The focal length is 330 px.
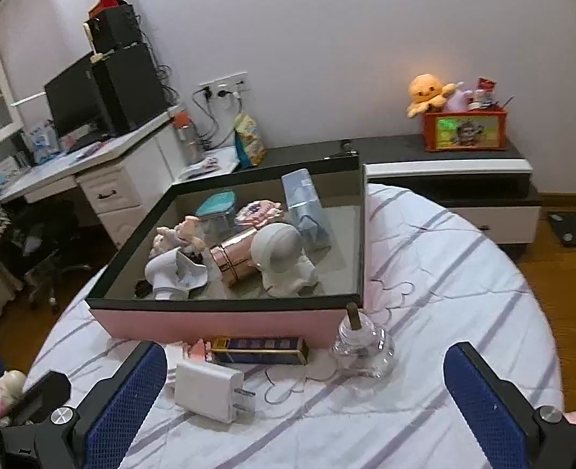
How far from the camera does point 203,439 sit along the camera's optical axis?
21.2 centimetres

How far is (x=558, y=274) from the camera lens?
993 mm

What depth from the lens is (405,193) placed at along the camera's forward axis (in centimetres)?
41.0

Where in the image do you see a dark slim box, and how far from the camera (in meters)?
(258, 349), 0.254 meters

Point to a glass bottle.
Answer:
[361,345]

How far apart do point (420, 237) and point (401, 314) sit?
10.4 centimetres

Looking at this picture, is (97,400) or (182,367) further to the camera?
(182,367)

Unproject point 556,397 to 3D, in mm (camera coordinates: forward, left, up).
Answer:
(158, -193, -115)

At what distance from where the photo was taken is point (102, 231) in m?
2.256

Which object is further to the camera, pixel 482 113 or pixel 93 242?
pixel 93 242

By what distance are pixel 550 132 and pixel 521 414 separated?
5.455 feet

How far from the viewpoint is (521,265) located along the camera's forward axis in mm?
1098

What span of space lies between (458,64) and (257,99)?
2.961 feet

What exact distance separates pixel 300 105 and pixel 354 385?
1.375 meters

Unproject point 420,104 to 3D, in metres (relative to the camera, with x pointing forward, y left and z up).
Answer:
(1.113, -0.491, 0.494)

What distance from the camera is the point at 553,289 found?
957mm

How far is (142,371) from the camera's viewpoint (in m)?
0.090

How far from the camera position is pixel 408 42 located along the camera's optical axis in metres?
1.129

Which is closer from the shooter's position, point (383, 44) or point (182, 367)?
point (182, 367)
